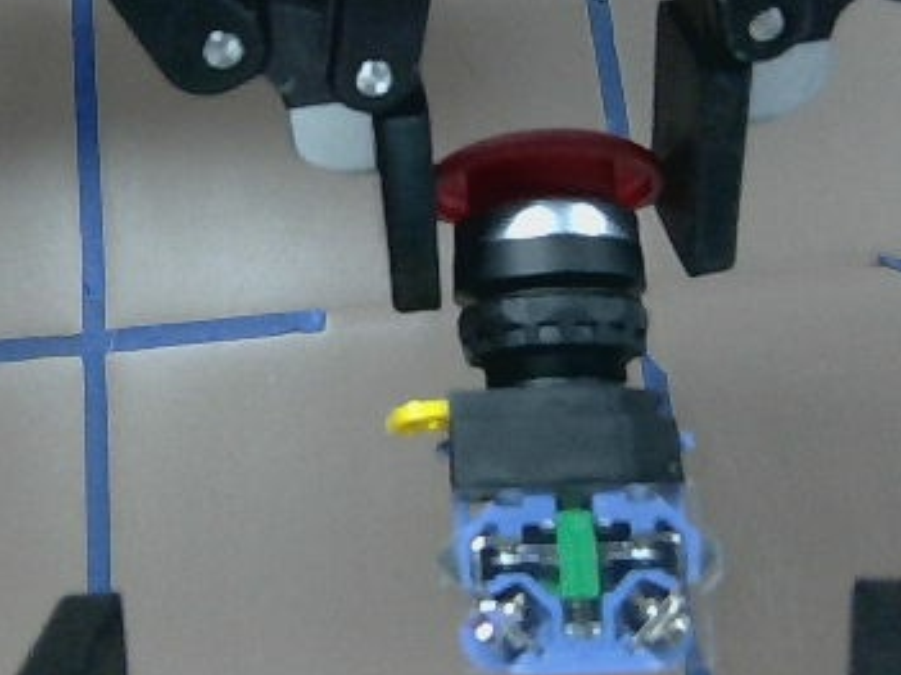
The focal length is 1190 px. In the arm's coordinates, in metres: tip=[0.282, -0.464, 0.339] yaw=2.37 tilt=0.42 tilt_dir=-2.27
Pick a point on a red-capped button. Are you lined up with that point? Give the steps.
Red-capped button: at (504, 170)
Spot straight below the gripper: (480, 614)
Error right in the image ≈ 0.006 m
Error up in the image ≈ 0.060 m
Image right, in the arm's axes = (cos(yaw), sin(yaw)) = (cos(2.37), sin(2.37)) = (-0.717, 0.697)
Image up, in the arm's axes = (-sin(yaw), cos(yaw)) = (-0.697, -0.717)
Move = error right × image right + error up × image up = 0.006 × (-0.717, 0.697) + 0.060 × (-0.697, -0.717) = (-0.046, -0.039) m
Goal = tip + move = (0.282, -0.464) + (-0.046, -0.039) = (0.236, -0.503) m
Distance to move = √((-0.046)² + (-0.039)²) = 0.060 m
Lined up (within 0.02 m)? 0.060 ≥ 0.02, so no
